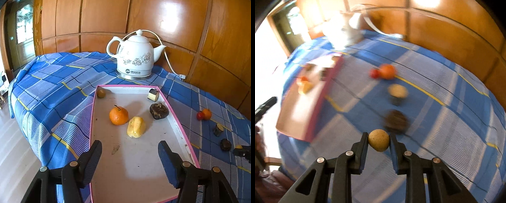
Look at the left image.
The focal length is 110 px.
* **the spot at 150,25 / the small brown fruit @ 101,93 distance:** 43.6 centimeters.
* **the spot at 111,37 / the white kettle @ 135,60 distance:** 33.9 centimeters.
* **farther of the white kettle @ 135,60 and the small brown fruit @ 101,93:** The white kettle.
